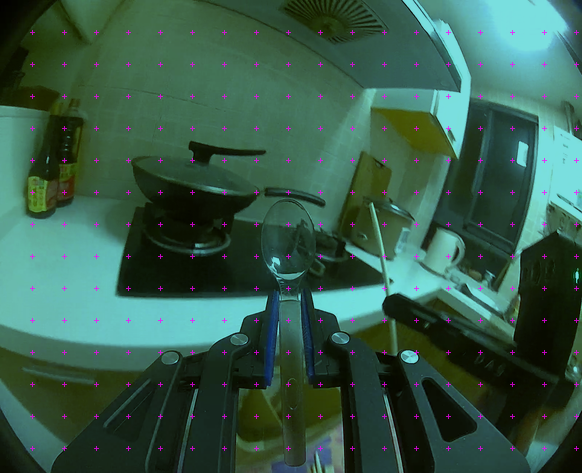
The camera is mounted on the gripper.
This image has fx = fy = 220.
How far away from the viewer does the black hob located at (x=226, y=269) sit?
41.4 cm
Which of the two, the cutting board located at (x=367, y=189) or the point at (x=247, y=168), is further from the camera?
the cutting board located at (x=367, y=189)
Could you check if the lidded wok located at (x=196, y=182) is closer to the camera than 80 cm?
yes
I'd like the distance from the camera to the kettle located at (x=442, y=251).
98.7 cm
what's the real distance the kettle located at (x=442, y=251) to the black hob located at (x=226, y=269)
109.1 cm
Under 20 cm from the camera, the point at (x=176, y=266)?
no
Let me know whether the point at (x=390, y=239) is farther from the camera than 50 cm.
yes
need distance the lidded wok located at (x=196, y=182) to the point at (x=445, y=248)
117.1 cm
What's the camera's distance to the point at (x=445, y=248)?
97.7 cm
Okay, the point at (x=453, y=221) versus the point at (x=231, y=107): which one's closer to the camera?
the point at (x=231, y=107)
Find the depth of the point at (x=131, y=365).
18.7 cm
